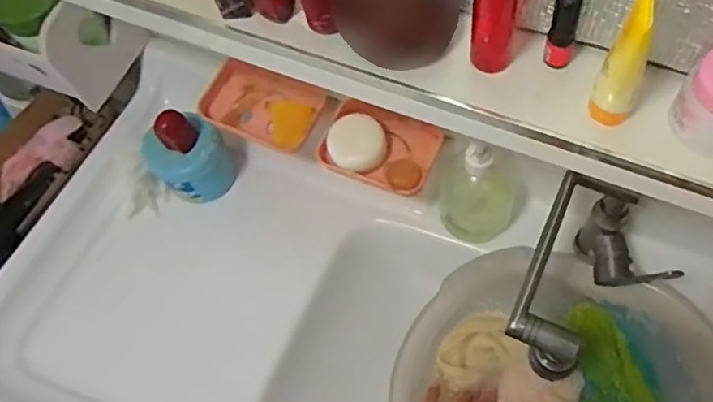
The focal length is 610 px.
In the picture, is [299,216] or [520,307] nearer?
[520,307]

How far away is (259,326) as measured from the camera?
2.388 feet

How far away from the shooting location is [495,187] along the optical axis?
0.693 metres

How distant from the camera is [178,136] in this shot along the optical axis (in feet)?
2.371

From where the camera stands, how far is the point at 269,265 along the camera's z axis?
752 mm

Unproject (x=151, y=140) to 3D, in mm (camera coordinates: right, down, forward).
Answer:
(-227, -67, 760)

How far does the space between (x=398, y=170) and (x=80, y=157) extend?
0.391 meters

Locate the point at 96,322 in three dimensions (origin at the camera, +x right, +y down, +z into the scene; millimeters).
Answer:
(-277, 137, 731)

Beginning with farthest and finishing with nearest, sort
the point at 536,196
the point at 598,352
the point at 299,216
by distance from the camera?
the point at 299,216 → the point at 536,196 → the point at 598,352

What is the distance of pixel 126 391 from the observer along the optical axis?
2.289ft

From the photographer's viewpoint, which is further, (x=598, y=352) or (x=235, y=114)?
(x=235, y=114)

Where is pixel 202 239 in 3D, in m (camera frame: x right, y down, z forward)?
(-0.176, 0.048, 0.773)

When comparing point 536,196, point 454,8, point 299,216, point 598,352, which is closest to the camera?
point 454,8

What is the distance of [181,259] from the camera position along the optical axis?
30.17 inches

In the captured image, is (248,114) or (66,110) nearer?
(248,114)

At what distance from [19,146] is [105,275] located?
0.195 metres

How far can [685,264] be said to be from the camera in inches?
25.55

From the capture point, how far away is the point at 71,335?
72.3cm

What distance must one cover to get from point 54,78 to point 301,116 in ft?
0.910

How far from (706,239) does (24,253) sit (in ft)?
2.515

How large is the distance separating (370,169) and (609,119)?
292 millimetres

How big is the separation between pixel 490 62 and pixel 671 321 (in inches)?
14.32

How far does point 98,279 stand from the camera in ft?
2.467
